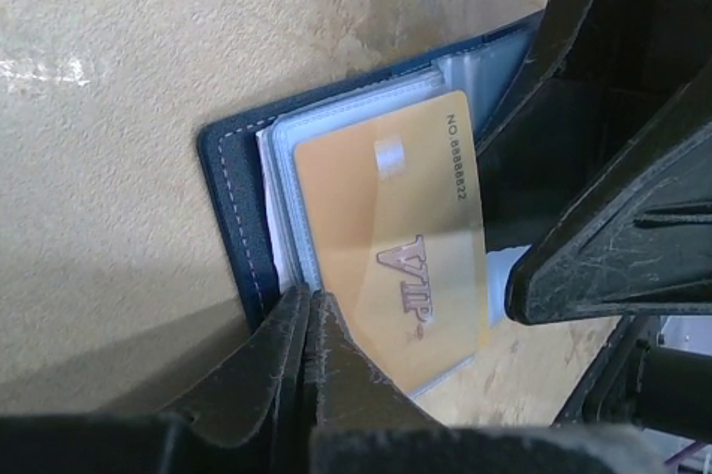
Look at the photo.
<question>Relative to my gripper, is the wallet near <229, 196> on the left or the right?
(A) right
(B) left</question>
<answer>B</answer>
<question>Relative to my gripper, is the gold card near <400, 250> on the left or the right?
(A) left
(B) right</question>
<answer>B</answer>
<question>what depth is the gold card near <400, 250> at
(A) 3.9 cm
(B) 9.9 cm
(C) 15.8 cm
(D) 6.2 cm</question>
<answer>C</answer>
